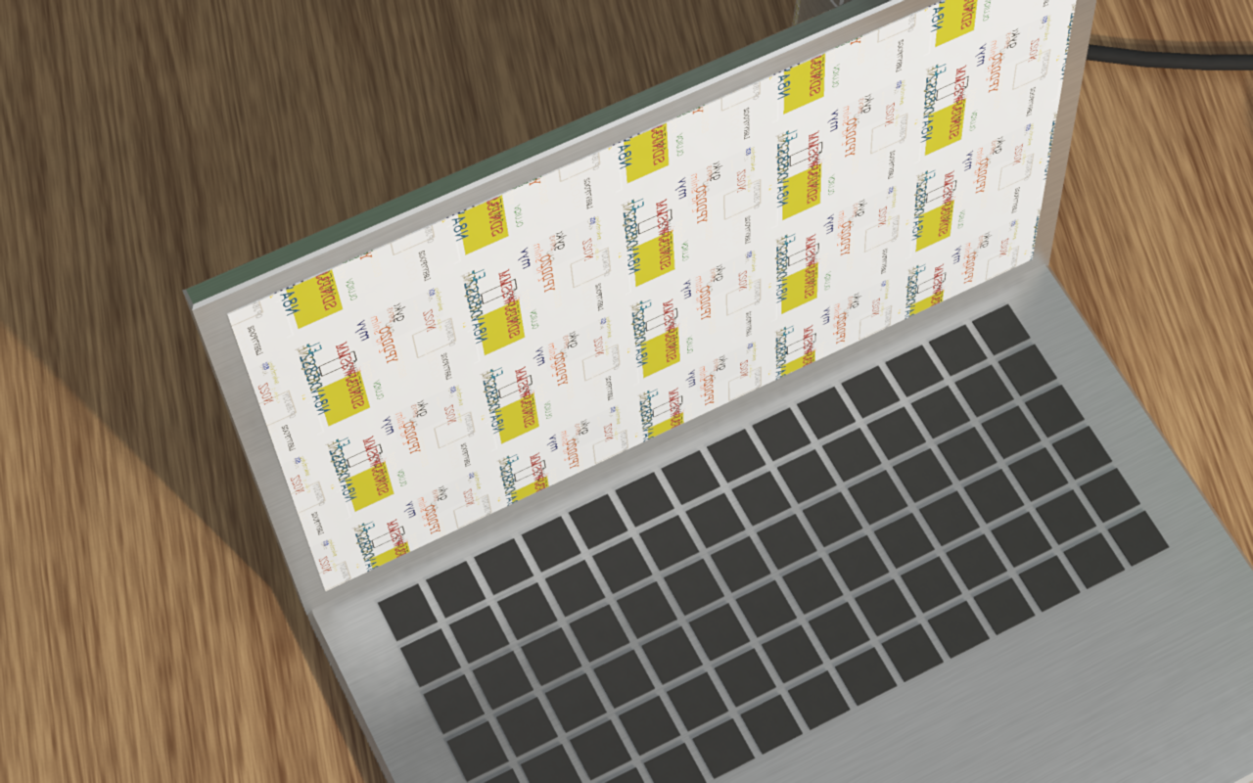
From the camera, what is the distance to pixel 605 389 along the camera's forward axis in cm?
77.9

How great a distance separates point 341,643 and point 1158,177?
0.37 m

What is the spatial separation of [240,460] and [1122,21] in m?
0.40

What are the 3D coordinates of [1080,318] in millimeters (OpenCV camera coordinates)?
(172, -28, 854)

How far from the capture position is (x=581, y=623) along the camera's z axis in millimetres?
798

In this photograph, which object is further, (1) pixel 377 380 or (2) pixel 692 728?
(2) pixel 692 728

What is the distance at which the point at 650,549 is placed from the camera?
810mm

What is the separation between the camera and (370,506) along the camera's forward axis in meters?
0.77

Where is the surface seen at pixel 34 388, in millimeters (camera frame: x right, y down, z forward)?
(-223, -1, 848)

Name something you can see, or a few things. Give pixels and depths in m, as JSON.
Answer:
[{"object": "laptop", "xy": [745, 440], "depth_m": 0.829}]

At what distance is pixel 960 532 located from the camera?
32.08 inches

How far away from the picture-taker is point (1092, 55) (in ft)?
2.99

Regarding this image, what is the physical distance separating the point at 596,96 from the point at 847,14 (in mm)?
234

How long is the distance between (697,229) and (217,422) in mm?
218

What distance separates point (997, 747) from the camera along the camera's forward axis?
78.2 cm

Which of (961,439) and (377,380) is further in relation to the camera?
(961,439)

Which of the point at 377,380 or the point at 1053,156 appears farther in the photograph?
the point at 1053,156

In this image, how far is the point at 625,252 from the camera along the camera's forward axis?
0.72m
